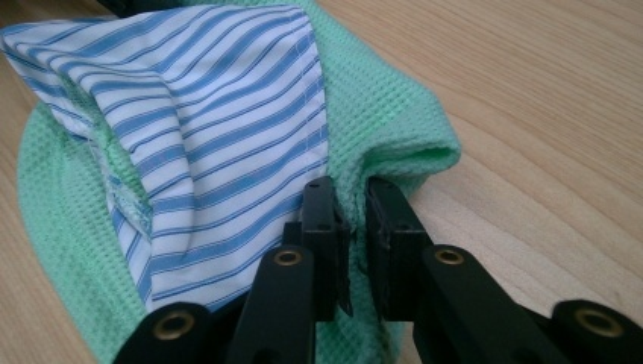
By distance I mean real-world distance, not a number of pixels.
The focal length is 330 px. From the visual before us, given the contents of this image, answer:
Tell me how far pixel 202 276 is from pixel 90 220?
0.04m

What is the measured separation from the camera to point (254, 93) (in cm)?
11.9

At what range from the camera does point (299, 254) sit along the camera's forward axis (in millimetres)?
68

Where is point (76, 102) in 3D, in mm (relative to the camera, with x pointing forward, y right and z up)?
(104, -77, 25)

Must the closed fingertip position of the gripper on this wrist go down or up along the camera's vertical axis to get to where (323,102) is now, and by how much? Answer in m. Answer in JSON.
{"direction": "up", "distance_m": 0.033}

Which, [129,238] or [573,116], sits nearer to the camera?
[129,238]

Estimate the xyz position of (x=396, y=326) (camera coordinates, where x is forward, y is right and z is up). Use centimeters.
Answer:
(8.4, 1.9, -3.7)

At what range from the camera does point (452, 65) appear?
0.478ft

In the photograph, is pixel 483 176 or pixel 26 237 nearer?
pixel 26 237

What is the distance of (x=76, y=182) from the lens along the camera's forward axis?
0.10m

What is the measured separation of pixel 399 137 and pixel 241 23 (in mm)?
78

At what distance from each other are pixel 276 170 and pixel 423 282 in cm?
5.7

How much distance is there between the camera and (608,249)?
111 mm

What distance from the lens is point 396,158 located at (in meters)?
0.10

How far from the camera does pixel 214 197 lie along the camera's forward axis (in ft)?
0.32

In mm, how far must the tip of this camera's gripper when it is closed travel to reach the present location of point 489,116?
72

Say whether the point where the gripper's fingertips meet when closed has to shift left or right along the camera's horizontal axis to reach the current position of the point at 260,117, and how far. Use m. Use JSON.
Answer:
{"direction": "left", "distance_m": 0.030}

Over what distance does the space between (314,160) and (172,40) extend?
0.252ft

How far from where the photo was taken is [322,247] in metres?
0.07

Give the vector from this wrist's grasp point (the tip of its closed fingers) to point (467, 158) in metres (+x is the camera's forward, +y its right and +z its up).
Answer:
(0.013, 0.047, 0.015)

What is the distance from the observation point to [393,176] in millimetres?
100

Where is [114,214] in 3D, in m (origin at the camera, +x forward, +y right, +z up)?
(0.095, -0.060, -0.010)

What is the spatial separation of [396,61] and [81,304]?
0.475 feet
